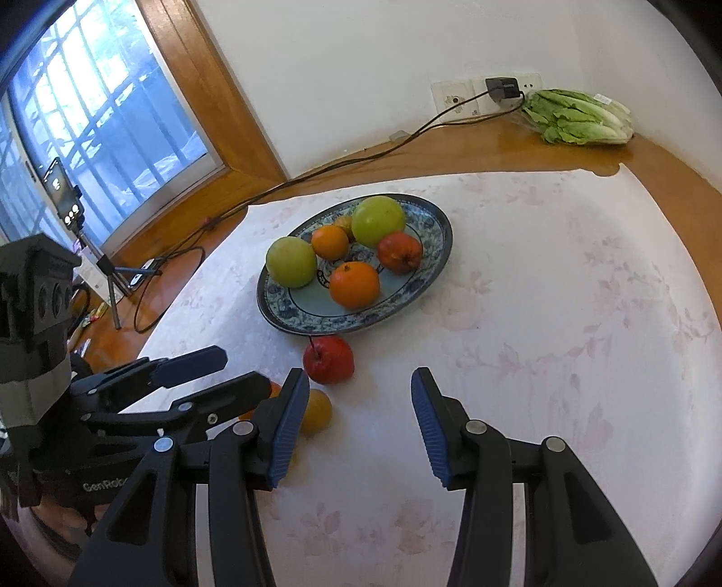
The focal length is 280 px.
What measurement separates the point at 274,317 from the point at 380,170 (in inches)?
11.54

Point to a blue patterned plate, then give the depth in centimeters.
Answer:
(405, 285), 19.8 centimeters

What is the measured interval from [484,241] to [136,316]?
1.846ft

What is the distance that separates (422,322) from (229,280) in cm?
24.2

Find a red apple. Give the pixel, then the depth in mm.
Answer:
[329, 359], 155 mm

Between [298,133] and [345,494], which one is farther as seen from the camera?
[298,133]

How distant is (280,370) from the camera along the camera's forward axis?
194 mm

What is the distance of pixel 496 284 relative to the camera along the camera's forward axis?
17.8 cm

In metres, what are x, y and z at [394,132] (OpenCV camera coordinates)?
(0.061, -0.328, 0.469)

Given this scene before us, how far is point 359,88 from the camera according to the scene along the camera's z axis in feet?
1.316

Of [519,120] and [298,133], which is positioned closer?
[519,120]

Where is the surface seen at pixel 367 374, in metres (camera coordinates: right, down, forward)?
(0.002, 0.045, 0.170)

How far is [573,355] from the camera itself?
0.411 ft

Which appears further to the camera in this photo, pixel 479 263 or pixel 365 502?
pixel 479 263

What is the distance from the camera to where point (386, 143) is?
0.474 metres

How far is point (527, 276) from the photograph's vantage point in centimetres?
17.2

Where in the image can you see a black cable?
[316,174]

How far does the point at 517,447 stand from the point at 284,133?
22.01 inches

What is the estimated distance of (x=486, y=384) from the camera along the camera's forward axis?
0.138m

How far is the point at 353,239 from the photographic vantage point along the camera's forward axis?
0.837 ft

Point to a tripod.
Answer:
(68,203)
